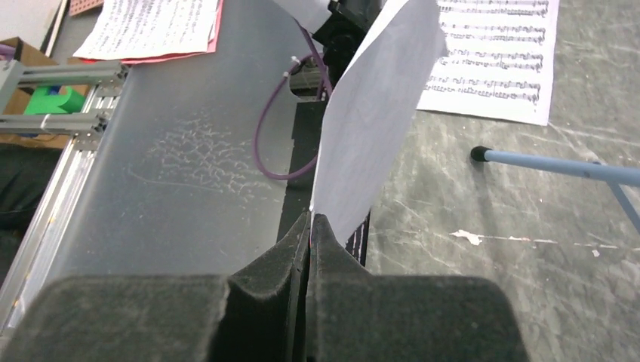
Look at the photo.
[request] What's the distance from my viewpoint to the spot at pixel <254, 223>? In inches, please. Format: JSON
[reply] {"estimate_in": 18.4}
[request] So how far away from us is the spot at pixel <555, 151> in this picture? In inches, please. Format: JSON
[reply] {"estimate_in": 16.2}
[request] How far does the camera sit from the spot at pixel <183, 197>? In inches, please. Format: JSON
[reply] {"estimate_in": 20.2}
[request] How much deeper does the spot at pixel <1, 122> sit in the image than the spot at pixel <586, 347>? In inches, please. Format: JSON
[reply] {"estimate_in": 12.8}
[request] Estimate depth: the spot at pixel <87, 16>. In inches, please. Format: JSON
[reply] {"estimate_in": 88.1}
[request] depth of the spot at pixel <226, 20>
In inches, please. Format: JSON
[reply] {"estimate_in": 25.2}
